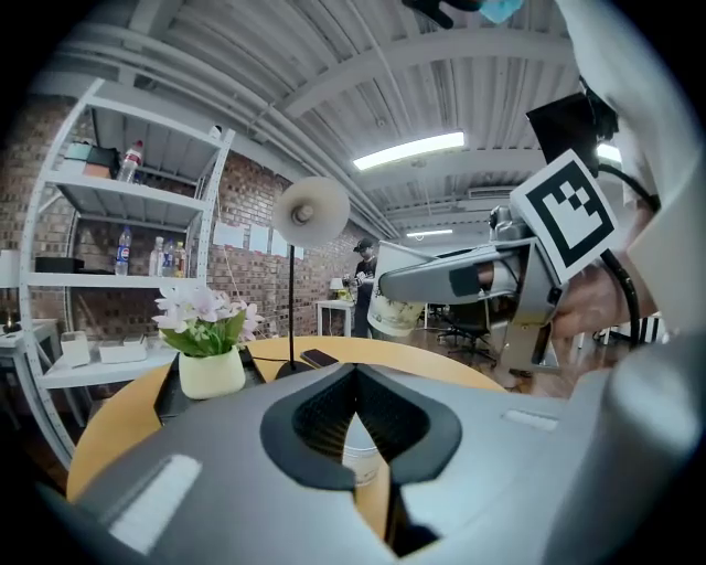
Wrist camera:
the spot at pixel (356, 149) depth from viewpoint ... 6.6 ft.
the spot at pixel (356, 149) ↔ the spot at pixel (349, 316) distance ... 7.7 ft.
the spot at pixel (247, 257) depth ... 4.8 ft.
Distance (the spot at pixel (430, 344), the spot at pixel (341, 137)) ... 11.3 ft.
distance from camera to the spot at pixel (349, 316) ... 7.1 ft.
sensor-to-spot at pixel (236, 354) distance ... 0.9 ft.
